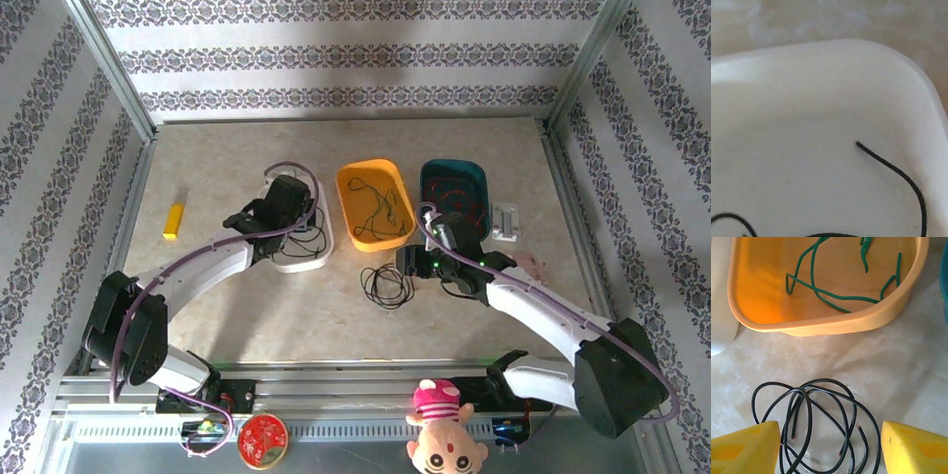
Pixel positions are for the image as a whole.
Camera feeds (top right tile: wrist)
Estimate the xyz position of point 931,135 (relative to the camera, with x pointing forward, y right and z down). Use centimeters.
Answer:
(21.0, 5.8, 1.0)

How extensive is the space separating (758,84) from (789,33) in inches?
3.64

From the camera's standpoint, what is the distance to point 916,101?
8.67 inches

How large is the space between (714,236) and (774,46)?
0.157 meters

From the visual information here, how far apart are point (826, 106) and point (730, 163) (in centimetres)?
7.8

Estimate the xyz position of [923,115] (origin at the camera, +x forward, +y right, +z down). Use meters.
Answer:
(0.216, 0.055, -0.001)

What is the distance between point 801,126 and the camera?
26.4 cm

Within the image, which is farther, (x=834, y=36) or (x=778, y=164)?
(x=834, y=36)

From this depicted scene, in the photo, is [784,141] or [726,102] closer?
[726,102]

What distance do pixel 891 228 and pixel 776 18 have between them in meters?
0.195

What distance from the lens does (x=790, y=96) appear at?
0.807 feet

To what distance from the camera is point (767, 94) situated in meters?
0.241

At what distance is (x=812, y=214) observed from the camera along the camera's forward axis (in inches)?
9.27

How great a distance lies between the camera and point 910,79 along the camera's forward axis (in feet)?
0.730

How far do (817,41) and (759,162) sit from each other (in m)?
0.116

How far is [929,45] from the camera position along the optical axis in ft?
1.013

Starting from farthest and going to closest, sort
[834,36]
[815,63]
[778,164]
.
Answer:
[834,36]
[778,164]
[815,63]

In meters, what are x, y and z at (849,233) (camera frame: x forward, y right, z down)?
(0.231, 0.013, 0.075)

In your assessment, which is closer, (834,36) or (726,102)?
(726,102)

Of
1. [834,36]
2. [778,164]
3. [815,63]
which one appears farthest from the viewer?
[834,36]

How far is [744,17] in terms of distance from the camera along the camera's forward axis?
1.029ft

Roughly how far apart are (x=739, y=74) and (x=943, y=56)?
0.171m

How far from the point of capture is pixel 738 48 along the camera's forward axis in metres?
0.298
